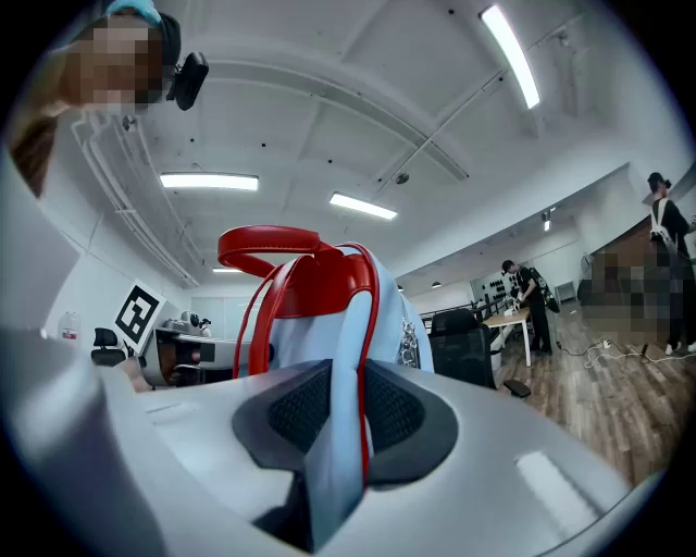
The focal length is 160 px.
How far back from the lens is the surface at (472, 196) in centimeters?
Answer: approx. 243 cm
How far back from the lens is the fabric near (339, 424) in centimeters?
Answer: approx. 9 cm
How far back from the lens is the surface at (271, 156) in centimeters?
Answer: approx. 205 cm
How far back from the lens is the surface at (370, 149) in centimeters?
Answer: approx. 217 cm
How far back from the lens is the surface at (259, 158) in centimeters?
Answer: approx. 203 cm
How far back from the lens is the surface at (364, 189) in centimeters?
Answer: approx. 301 cm
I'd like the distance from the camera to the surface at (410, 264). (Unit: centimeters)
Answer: approx. 381 cm
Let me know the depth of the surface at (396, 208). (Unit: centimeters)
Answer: approx. 354 cm
